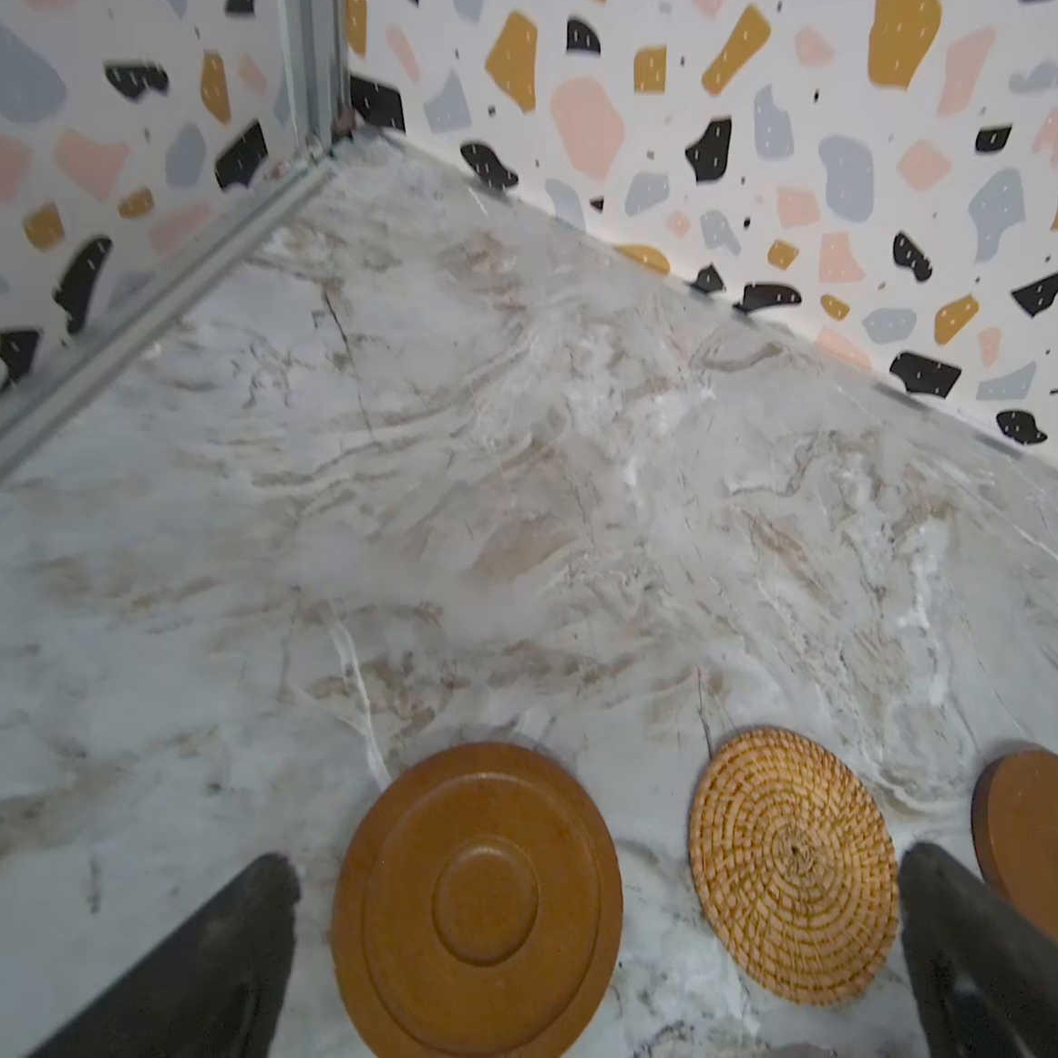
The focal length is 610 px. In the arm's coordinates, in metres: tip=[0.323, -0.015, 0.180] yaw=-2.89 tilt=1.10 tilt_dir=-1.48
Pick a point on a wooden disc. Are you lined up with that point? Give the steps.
Wooden disc: pixel (479, 885)
Spot straight below the gripper: (453, 941)
Error right in the image ~ 0.008 m
Error up in the image ~ 0.018 m
Image right, in the arm's axes = (cos(yaw), sin(yaw)) = (cos(-2.89), sin(-2.89)) = (-0.969, -0.249)
Image up, in the arm's axes = (-sin(yaw), cos(yaw)) = (0.249, -0.969)
Move = error right * image right + error up * image up = 0.008 * (-0.969, -0.249) + 0.018 * (0.249, -0.969) = (-0.003, -0.019) m
New position = tip + move = (0.323, -0.015) + (-0.003, -0.019) = (0.320, -0.034) m
Length of the move = sqrt((-0.003)**2 + (-0.019)**2) = 0.019 m
Lined up (within 0.02 m)? 0.019 < 0.02, so yes
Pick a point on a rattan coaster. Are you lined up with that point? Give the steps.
Rattan coaster: pixel (789, 839)
Spot straight below the gripper: (453, 941)
Error right in the image ~ 0.148 m
Error up in the image ~ 0.039 m
Image right, in the arm's axes = (cos(yaw), sin(yaw)) = (cos(-2.89), sin(-2.89)) = (-0.969, -0.249)
Image up, in the arm's axes = (-sin(yaw), cos(yaw)) = (0.249, -0.969)
Move = error right * image right + error up * image up = 0.148 * (-0.969, -0.249) + 0.039 * (0.249, -0.969) = (-0.134, -0.075) m
New position = tip + move = (0.323, -0.015) + (-0.134, -0.075) = (0.189, -0.090) m
Length of the move = sqrt((-0.134)**2 + (-0.075)**2) = 0.154 m
Lined up (within 0.02 m)? 0.154 >= 0.02, so no
